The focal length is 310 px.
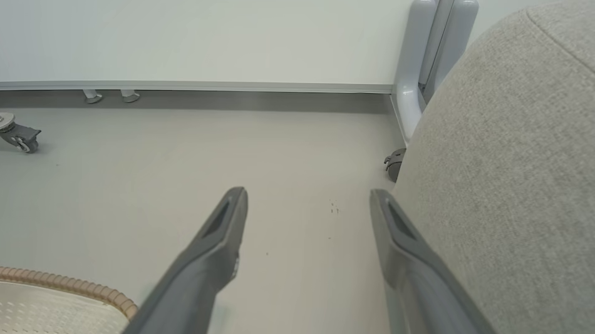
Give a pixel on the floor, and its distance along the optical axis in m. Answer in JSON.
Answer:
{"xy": [146, 184], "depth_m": 0.519}

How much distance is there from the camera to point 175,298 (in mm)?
66

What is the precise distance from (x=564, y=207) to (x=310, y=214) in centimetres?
36.5

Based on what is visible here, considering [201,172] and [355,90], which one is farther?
[355,90]

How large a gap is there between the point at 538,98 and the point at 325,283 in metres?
0.318

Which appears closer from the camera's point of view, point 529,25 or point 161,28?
point 529,25

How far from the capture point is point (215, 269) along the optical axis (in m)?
0.081

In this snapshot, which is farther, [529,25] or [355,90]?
[355,90]

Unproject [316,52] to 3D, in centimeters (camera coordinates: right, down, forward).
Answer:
(3.4, -20.5, 55.0)

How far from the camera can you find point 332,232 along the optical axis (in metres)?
0.446

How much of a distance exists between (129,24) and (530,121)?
601 mm

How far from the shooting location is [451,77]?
0.790 ft

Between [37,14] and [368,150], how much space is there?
0.634m

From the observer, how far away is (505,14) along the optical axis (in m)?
0.486

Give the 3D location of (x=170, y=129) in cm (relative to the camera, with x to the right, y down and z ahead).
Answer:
(-25.8, -7.5, 62.3)

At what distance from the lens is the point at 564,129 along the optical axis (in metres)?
0.132

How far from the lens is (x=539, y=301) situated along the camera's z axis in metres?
0.117

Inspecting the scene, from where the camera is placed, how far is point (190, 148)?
580 mm

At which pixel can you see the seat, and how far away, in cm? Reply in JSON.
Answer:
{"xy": [555, 166], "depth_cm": 12.9}
